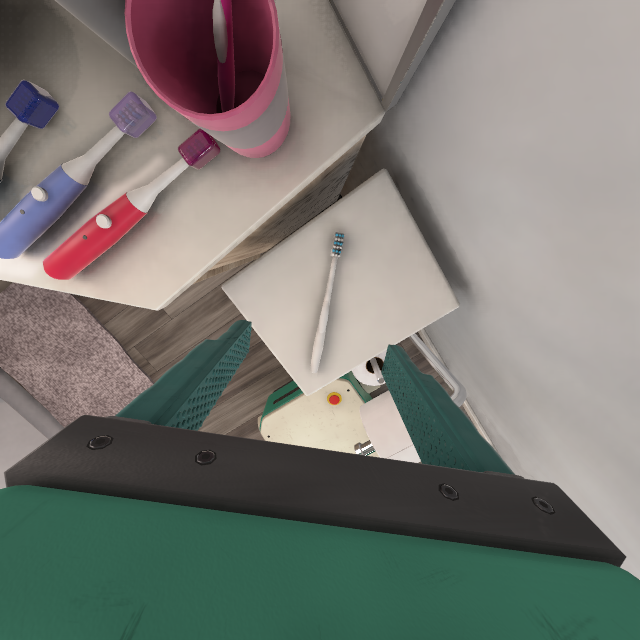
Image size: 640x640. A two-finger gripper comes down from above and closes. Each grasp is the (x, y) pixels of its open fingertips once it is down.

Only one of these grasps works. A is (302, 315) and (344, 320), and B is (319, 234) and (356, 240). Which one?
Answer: A

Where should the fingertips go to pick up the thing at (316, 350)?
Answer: [[313, 303], [338, 308]]

